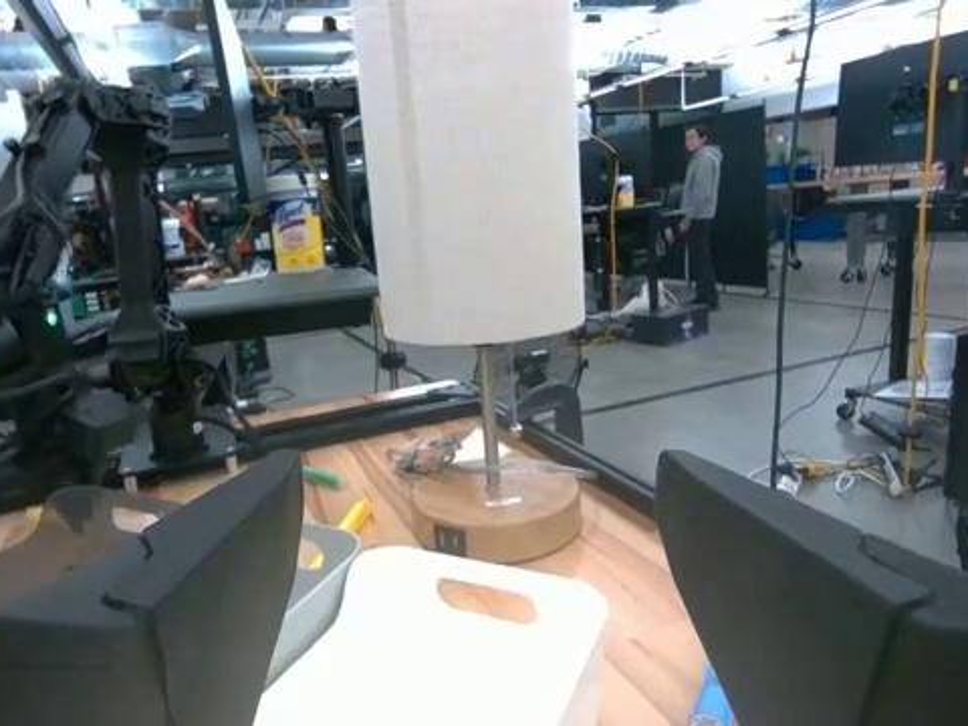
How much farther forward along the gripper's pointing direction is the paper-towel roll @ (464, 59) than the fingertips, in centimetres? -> 33.1
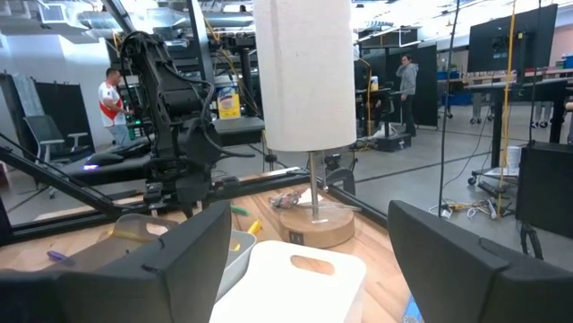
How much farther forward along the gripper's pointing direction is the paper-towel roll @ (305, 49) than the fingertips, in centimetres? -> 32.8
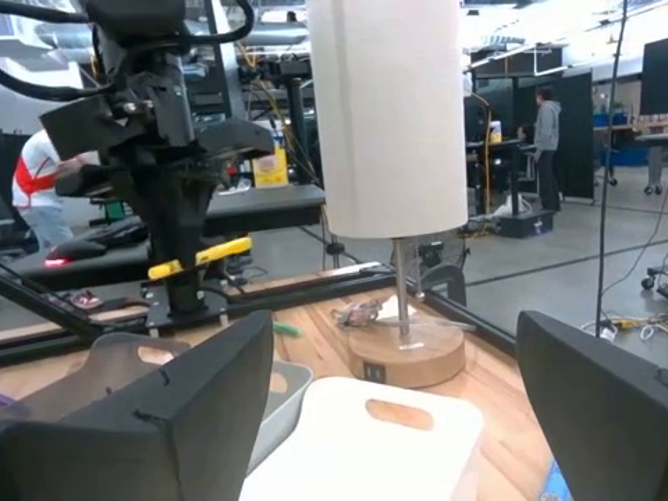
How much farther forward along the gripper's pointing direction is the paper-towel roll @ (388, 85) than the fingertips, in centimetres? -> 32.7
